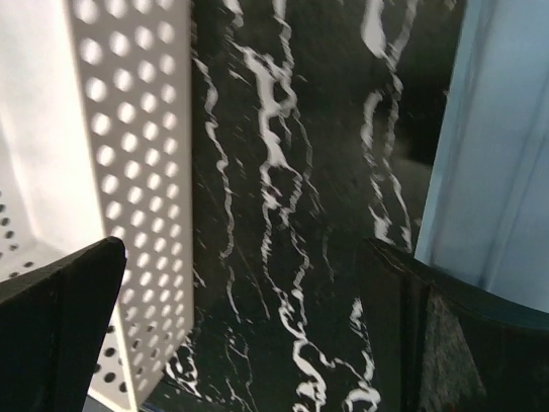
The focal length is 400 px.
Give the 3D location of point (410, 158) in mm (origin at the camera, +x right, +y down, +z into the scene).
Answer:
(63, -22, 187)

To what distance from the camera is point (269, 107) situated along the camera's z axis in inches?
8.08

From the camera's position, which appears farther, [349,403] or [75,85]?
[349,403]

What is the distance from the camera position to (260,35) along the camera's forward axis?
189 millimetres

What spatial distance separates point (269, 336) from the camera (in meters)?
0.297

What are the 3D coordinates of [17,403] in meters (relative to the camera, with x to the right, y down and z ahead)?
(-0.052, 0.040, 0.079)

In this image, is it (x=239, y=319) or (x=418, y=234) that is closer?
(x=418, y=234)

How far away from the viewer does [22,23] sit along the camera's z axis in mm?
252

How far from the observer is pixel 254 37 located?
7.51 inches

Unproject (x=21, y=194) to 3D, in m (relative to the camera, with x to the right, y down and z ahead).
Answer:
(-0.232, -0.010, 0.353)

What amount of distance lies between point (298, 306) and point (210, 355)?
0.125 m

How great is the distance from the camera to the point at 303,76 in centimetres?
19.0

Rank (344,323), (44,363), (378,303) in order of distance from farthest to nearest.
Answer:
(344,323) > (378,303) > (44,363)

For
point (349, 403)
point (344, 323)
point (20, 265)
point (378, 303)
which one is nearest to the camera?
point (378, 303)

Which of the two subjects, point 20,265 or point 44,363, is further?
point 20,265

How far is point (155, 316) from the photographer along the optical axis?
0.257m

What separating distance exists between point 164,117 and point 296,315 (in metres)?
0.157

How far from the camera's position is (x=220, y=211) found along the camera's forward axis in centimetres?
25.6

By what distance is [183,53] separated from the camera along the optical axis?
19.9 cm

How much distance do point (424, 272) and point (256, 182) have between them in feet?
0.461

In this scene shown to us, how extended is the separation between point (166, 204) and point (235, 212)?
1.74 inches

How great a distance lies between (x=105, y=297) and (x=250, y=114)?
0.123 meters

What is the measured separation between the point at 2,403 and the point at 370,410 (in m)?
0.269
